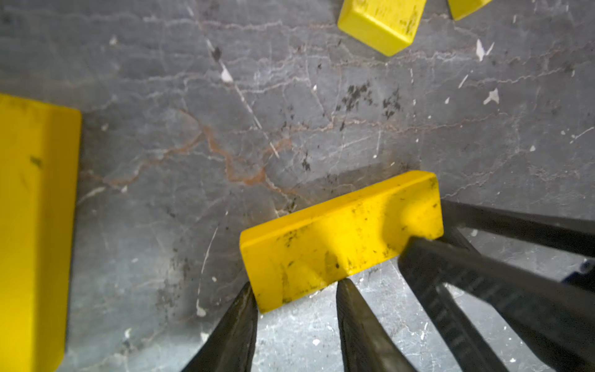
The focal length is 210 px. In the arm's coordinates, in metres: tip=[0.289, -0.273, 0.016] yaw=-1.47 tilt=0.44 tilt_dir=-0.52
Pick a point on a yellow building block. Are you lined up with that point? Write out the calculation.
Yellow building block: pixel (381, 22)
Spot straight below the gripper: (294, 288)
Gap right in the picture ≈ 0.030 m
Gap up in the picture ≈ 0.106 m
Picture right, in the arm's axes = (cos(yaw), sin(yaw)) = (cos(-1.47), sin(-1.47)) = (0.101, -0.995)
Picture up, in the arm's axes = (-sin(yaw), cos(yaw)) = (0.995, 0.101)
Move = gap right · picture right + gap up · picture up = 0.030 · (0.101, -0.995) + 0.106 · (0.995, 0.101) = (0.108, -0.019) m
Goal = tip + move = (0.289, -0.273) + (0.108, -0.019) = (0.397, -0.292) m
Distance to move = √(0.108² + (-0.019)²) = 0.110 m
Lined up (within 0.02 m)? 0.110 ≥ 0.02, so no
